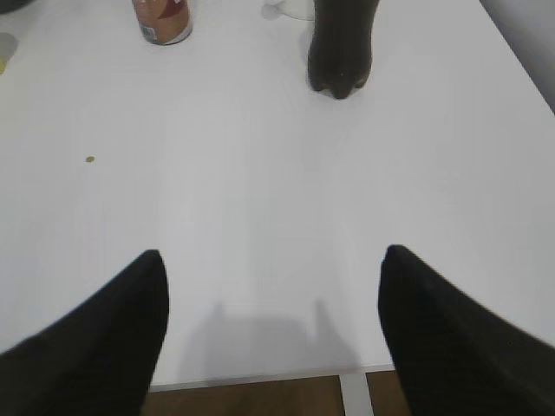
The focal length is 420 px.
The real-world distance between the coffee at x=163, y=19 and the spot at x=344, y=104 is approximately 19.7 centimeters.
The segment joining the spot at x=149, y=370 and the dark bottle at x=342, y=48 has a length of 28.9 centimeters.
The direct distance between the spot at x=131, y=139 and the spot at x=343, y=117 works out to 18.1 centimeters.
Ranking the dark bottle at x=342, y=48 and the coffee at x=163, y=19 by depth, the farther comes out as the coffee.
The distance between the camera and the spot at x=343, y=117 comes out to 36.7 centimeters.
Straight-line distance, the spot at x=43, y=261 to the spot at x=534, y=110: 40.5 centimeters.
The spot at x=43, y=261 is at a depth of 29.0 centimeters.
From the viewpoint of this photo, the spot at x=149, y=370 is 10.6 centimeters away.
